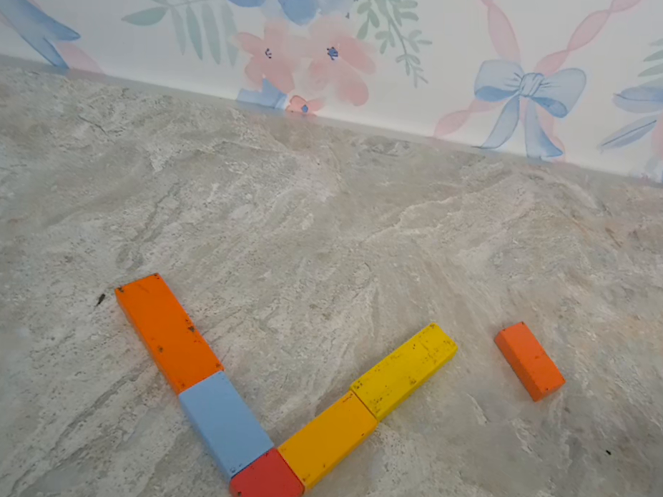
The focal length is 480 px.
More than 25 centimetres between the camera and the point at column 603, row 265? Return JSON. -> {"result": true}
More than 60 centimetres between the camera and the point at column 43, row 131? Return JSON. -> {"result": false}
More than 100 centimetres between the camera and the point at column 218, row 204? Return JSON. -> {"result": false}
More than 60 centimetres between the camera and the point at column 579, row 305? Return JSON. -> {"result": false}
More than 100 centimetres between the camera and the point at column 98, row 40? Return JSON. -> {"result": false}
More than 68 centimetres between the camera and the point at column 448, row 326? Return JSON. -> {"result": false}
Distance of the point at column 74, row 282 from the lens, in centimeters? Return JSON. -> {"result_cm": 37.6}
